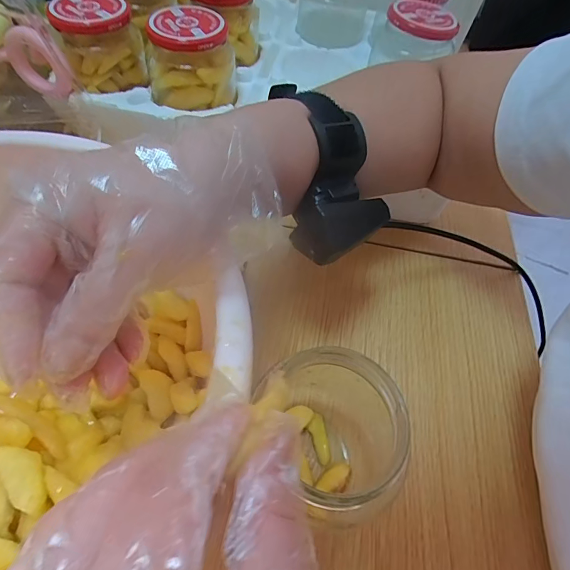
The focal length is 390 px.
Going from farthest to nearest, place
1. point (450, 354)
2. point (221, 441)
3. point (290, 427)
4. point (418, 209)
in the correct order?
point (418, 209)
point (450, 354)
point (290, 427)
point (221, 441)

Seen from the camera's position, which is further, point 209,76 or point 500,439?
point 209,76

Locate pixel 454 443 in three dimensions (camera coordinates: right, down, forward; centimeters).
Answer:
(12.1, 11.2, 29.7)

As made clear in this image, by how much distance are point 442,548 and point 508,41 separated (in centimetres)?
71.6

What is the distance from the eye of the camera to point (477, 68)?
275mm

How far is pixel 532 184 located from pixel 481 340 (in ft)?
0.48

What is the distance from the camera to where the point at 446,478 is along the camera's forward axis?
0.934 feet

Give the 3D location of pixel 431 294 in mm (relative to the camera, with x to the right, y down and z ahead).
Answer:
(133, 7, 363)

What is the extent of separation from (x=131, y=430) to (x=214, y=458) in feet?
0.47

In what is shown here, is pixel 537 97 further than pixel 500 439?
No

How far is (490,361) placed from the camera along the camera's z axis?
1.091 ft

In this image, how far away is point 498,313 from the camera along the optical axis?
0.36 meters

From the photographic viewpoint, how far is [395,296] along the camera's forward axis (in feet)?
1.18

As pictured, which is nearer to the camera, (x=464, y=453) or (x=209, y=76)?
(x=464, y=453)

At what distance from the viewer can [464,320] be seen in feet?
1.15

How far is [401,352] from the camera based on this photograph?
330mm

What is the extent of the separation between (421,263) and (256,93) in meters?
0.25

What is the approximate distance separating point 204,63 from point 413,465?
0.37m

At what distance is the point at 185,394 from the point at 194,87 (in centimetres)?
26.9

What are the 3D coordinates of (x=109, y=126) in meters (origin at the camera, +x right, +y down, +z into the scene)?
(-0.171, -0.155, 0.366)

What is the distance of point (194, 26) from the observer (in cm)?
32.4

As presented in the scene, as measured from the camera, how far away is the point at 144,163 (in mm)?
155

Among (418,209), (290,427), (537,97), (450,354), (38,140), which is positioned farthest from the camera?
(418,209)
